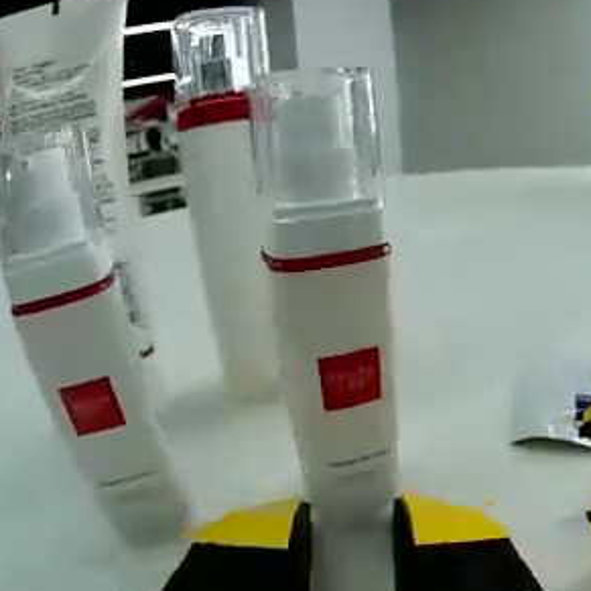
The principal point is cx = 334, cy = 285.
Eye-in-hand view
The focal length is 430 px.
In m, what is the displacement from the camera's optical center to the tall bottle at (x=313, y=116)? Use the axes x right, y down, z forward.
(-0.006, -0.040, 0.086)
